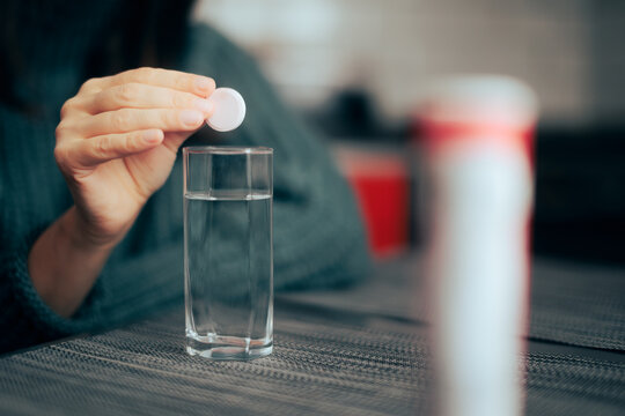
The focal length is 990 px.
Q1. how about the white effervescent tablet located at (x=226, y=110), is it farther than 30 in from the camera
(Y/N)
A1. N.

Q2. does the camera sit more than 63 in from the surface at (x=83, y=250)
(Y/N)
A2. N.

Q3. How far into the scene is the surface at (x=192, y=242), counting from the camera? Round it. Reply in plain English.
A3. In camera coordinates, the surface at (x=192, y=242) has a depth of 23 in.

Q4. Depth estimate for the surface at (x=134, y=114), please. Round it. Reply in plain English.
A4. The surface at (x=134, y=114) is at a depth of 23 in.

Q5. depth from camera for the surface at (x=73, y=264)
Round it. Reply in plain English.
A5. The range from the camera to the surface at (x=73, y=264) is 27 in.

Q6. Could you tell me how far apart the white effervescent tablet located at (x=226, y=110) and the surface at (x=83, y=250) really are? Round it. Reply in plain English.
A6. The estimated distance from the surface at (x=83, y=250) to the white effervescent tablet located at (x=226, y=110) is 7 in.

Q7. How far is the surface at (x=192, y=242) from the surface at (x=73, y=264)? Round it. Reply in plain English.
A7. The vector from the surface at (x=192, y=242) to the surface at (x=73, y=264) has a length of 6 in.

